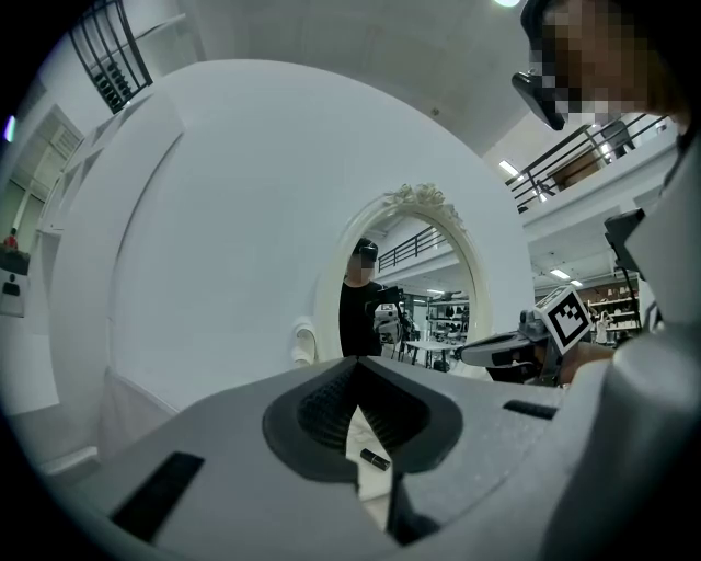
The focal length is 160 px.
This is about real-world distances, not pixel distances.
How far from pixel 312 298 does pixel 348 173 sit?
378mm

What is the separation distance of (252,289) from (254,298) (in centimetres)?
2.1

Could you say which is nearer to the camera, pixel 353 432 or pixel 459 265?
pixel 353 432

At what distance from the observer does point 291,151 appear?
1.376ft

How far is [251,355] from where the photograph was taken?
1.048 feet

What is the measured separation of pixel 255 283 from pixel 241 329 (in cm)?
11.0

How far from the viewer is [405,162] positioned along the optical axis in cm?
51.3

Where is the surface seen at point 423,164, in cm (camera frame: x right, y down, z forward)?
(26.6, -43.6, 53.5)

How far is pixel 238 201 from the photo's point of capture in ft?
1.175

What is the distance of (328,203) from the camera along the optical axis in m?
0.413

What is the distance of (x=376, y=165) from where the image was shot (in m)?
0.477

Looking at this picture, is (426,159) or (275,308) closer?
(275,308)

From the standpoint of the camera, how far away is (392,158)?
50.4 centimetres

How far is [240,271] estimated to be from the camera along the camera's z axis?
0.337m

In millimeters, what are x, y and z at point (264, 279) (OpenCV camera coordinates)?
(-203, 4, 350)

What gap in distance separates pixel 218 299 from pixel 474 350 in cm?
50.3

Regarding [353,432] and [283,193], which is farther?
[283,193]

